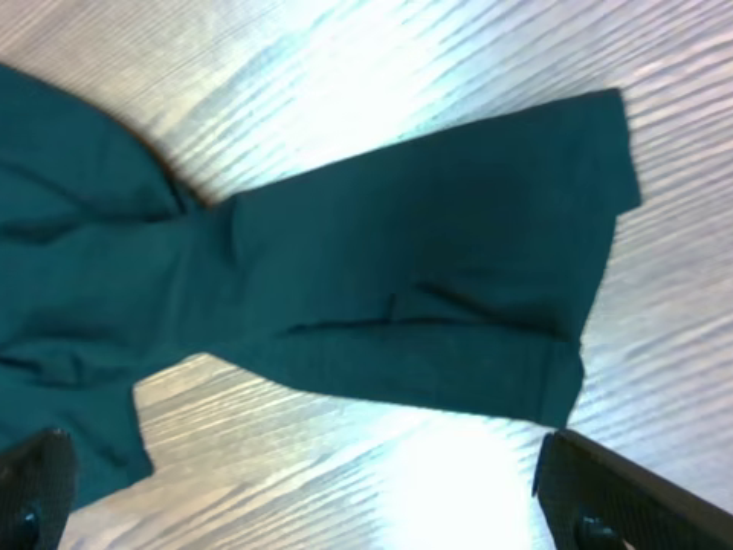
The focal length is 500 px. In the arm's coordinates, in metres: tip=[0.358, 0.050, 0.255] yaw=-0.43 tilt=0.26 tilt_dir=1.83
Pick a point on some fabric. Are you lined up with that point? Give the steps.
Fabric: pixel (387, 280)
Spot straight below the gripper: (371, 242)
Offset right in the picture ≈ 0.012 m
Offset up in the picture ≈ -0.026 m
Picture right, in the arm's axes = (cos(yaw), sin(yaw)) = (cos(-0.43), sin(-0.43)) = (0.909, -0.417)
Picture up, in the arm's axes = (-sin(yaw), cos(yaw)) = (0.417, 0.909)
Move = offset right × picture right + offset up × picture up = 0.012 × (0.909, -0.417) + (-0.026) × (0.417, 0.909) = (0.000, -0.029) m
Goal = tip + move = (0.358, 0.050) + (0.000, -0.029) = (0.358, 0.021) m
Distance to move = √(0.000² + (-0.029)²) = 0.029 m
Lined up (within 0.02 m)? 0.029 ≥ 0.02, so no
